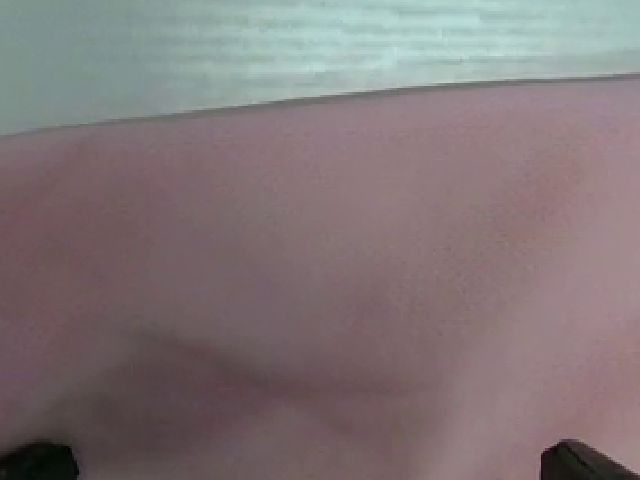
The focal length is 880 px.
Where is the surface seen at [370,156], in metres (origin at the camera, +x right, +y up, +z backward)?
(0.008, 0.013, -0.140)

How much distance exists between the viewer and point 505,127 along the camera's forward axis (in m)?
0.15

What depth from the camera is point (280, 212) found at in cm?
13.6

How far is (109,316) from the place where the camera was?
0.13 metres

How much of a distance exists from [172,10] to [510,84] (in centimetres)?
5.5

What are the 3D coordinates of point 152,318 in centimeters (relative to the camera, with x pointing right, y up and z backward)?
(-2.5, -1.2, -13.1)

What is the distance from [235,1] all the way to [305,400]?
6.4 cm

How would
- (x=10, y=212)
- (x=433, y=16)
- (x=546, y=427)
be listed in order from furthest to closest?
(x=546, y=427), (x=433, y=16), (x=10, y=212)

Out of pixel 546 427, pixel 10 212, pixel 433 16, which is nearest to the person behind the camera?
pixel 10 212

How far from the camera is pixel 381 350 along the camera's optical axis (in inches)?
5.79

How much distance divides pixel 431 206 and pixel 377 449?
44mm

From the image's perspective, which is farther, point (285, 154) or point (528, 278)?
point (528, 278)

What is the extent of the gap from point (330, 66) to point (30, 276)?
0.179 ft

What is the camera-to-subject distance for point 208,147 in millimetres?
131

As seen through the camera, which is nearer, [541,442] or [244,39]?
[244,39]

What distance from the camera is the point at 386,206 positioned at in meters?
0.14

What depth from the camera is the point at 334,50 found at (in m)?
0.14

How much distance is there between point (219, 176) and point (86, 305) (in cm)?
2.7

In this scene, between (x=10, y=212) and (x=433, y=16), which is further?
(x=433, y=16)

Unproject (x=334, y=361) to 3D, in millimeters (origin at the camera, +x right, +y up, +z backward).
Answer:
(2, -20, -145)

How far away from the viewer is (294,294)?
0.456 ft

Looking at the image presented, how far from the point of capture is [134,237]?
0.13 m

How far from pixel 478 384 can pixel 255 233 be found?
0.170ft
